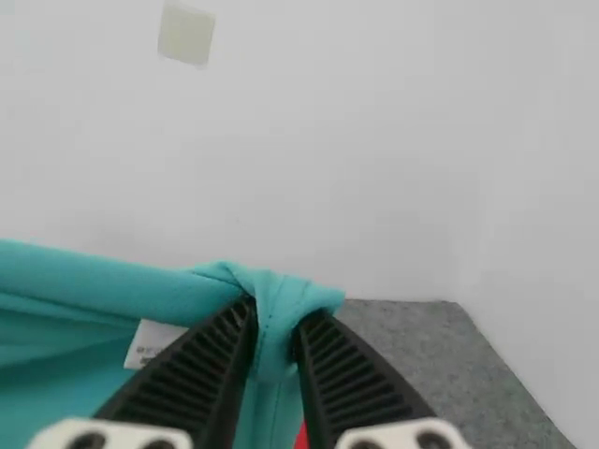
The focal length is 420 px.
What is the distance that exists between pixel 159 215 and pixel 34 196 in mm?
153

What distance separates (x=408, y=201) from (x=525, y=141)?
0.641ft

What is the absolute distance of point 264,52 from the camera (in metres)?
0.520

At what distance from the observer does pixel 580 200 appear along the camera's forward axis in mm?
538

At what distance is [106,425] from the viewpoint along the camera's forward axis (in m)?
0.071

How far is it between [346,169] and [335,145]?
1.66 inches

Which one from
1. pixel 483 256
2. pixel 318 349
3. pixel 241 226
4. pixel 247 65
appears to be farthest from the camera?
pixel 483 256

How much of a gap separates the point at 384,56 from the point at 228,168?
254mm

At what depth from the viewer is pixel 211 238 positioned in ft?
2.043

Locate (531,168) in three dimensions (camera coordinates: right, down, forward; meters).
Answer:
(0.334, -0.084, 0.635)

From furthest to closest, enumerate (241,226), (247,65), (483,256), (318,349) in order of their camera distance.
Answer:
1. (483,256)
2. (241,226)
3. (247,65)
4. (318,349)

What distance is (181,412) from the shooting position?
0.082 meters

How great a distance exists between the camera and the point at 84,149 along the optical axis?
1.738 ft

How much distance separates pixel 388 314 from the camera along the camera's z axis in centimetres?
65.8

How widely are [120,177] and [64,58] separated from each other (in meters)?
0.151

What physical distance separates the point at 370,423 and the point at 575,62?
658 mm

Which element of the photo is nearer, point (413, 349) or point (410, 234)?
point (413, 349)

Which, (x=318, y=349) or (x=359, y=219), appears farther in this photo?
(x=359, y=219)

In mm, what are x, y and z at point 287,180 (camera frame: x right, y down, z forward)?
(-29, -65, 606)

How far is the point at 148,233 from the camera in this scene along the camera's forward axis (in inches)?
23.62

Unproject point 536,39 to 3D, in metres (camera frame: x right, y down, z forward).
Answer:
(0.314, -0.255, 0.581)

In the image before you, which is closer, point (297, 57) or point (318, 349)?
point (318, 349)

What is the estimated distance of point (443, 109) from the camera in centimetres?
60.5
